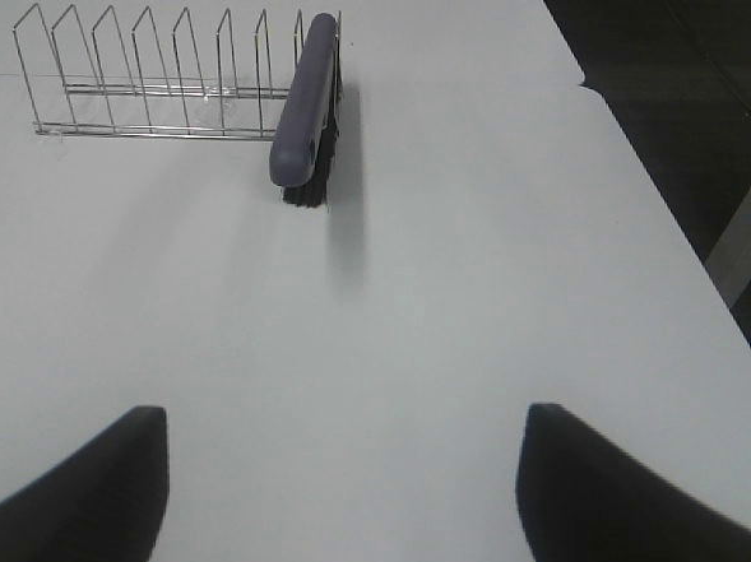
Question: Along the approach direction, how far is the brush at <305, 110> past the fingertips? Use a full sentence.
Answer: The axial distance from the jaws to the brush at <305, 110> is 358mm.

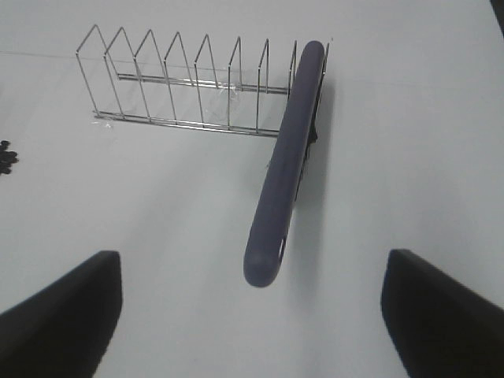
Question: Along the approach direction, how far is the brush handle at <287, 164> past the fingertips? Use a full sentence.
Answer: The axial distance from the jaws to the brush handle at <287, 164> is 211mm.

